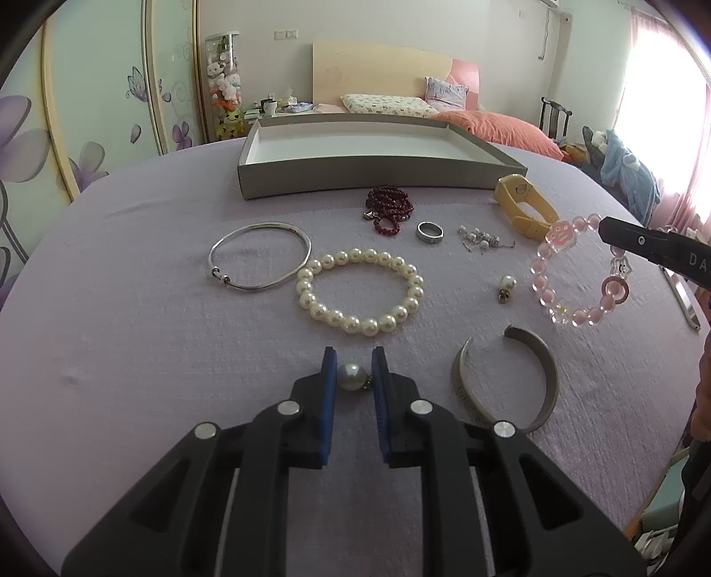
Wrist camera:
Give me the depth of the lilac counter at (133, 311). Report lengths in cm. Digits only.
13.9
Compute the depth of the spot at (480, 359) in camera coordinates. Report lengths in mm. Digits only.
135
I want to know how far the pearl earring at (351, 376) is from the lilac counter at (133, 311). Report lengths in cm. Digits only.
15.1
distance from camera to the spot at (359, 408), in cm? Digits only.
11.6
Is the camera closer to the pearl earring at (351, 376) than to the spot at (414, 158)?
Yep.
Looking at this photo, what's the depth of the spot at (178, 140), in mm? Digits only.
1230
